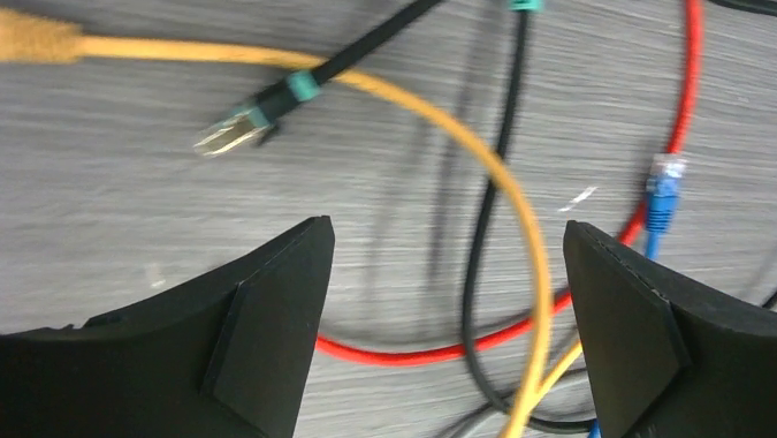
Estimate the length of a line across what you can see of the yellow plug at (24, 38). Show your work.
Actual size ≈ 1.3 cm
Endpoints: (24, 61), (25, 14)
Apparent size = √((25 − 24)² + (61 − 14)²) = 47 px
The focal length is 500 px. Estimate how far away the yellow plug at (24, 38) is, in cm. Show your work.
Depth = focal length × actual size ÷ apparent size = 500 × 1.3 ÷ 47 = 13.8 cm
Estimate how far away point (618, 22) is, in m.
0.226
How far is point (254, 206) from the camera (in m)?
0.190
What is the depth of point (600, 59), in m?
0.229
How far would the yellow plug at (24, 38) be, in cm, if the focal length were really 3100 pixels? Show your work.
Depth = focal length × actual size ÷ apparent size = 3100 × 1.3 ÷ 47 = 85.7 cm
